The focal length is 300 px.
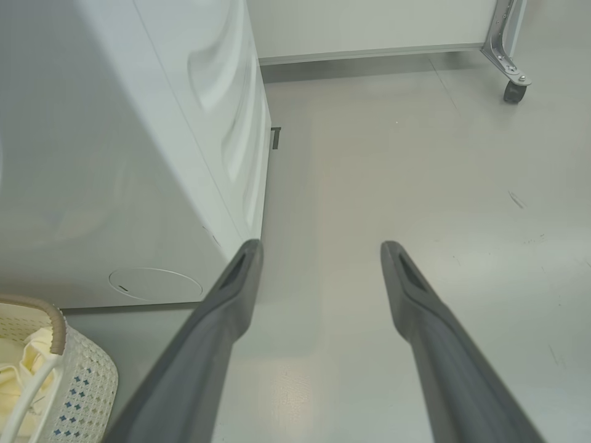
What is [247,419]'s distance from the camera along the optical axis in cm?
37.0

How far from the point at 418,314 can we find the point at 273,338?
0.39 m

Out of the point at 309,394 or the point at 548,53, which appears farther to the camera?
the point at 548,53

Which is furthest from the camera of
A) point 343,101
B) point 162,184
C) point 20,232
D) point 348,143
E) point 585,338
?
point 343,101

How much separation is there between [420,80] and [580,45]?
592mm

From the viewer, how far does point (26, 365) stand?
34.4 cm

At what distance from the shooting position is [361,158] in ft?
2.14

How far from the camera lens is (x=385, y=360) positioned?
39.3 cm

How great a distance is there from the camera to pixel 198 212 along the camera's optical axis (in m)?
0.28

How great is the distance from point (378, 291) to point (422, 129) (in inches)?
17.17

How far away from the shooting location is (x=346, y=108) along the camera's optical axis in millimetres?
776

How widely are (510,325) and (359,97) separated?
0.64 meters

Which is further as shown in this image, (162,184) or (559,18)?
(559,18)

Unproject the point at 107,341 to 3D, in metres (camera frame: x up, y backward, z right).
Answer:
(-0.178, -0.452, -0.279)

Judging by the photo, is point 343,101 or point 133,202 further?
point 343,101

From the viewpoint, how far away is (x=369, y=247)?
0.51 m

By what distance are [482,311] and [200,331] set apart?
18.35 inches

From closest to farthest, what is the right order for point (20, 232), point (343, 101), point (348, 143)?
point (20, 232)
point (348, 143)
point (343, 101)

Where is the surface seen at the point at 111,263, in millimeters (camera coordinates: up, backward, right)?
(-47, -347, -208)

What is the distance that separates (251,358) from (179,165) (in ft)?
0.95

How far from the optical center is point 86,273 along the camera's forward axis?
0.36 meters

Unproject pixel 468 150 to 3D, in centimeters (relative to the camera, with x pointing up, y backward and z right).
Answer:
(15.4, -63.4, 37.3)

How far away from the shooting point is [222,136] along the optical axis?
1.151 ft
